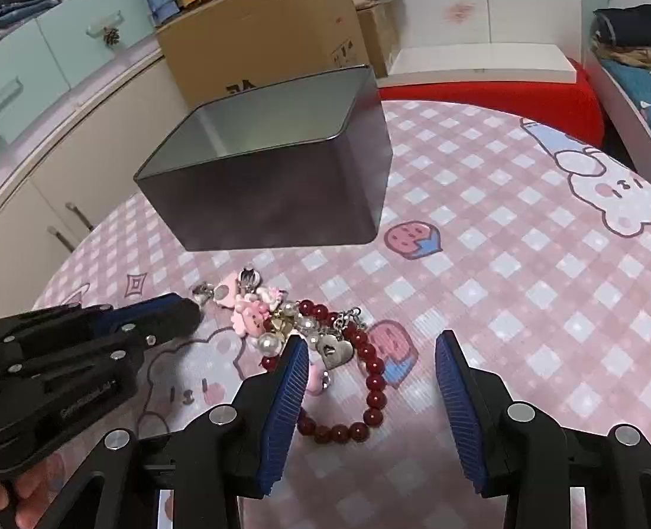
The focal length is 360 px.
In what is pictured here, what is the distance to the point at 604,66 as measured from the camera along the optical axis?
0.81m

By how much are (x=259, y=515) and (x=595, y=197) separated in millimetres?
240

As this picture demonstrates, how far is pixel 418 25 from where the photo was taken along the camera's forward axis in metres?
1.19

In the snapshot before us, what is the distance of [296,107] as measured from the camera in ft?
0.81

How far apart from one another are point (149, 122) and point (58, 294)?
0.73m

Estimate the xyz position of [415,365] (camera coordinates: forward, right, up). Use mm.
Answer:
(149, 38, -43)

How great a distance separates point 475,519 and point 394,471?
0.122ft

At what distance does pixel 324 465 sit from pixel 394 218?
0.14 meters

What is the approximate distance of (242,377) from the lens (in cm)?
17.3

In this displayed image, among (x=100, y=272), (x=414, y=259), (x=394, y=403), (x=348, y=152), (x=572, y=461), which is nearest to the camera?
(x=572, y=461)

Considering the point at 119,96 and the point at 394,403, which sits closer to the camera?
the point at 394,403

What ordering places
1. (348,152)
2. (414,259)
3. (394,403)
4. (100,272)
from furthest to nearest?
(100,272) → (414,259) → (348,152) → (394,403)

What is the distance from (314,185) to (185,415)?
0.13 metres

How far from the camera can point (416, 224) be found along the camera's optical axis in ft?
0.66

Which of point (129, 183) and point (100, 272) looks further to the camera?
point (129, 183)

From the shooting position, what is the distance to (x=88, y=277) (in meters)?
0.28

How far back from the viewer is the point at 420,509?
110 mm

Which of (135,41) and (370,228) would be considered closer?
(370,228)

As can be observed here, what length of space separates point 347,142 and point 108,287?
0.743 feet

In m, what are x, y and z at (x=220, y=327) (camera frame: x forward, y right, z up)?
(0.198, -0.060, -0.035)

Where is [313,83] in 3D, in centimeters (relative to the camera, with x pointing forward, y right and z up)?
(22.7, -1.0, 12.2)

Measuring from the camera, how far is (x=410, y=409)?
0.451ft

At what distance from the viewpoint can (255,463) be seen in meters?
0.07
